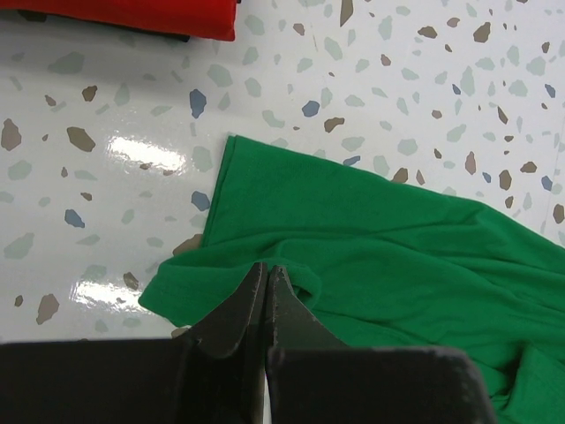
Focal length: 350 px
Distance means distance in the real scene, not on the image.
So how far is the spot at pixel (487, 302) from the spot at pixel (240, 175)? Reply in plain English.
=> approx 9.5 in
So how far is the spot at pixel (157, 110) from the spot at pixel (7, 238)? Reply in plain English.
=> Roughly 5.2 in in a straight line.
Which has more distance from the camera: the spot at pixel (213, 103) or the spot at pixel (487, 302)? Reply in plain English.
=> Farther: the spot at pixel (487, 302)
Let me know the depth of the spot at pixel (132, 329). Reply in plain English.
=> Its depth is about 9.6 in.
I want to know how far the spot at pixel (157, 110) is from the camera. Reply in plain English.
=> Roughly 9.9 in from the viewpoint.
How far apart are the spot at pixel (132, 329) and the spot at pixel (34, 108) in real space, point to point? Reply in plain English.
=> Approximately 6.6 in.
